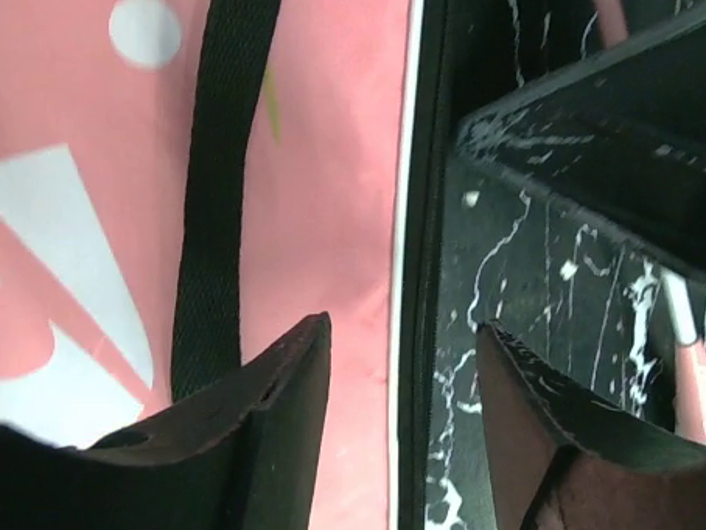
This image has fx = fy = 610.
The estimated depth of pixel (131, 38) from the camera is 15 centimeters.
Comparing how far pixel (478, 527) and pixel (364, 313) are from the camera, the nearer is pixel (364, 313).
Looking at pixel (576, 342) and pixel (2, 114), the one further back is pixel (576, 342).
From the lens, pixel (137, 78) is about 15 centimeters away.
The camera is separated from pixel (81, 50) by 15 centimeters.
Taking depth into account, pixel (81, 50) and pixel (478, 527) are 21 centimeters apart.
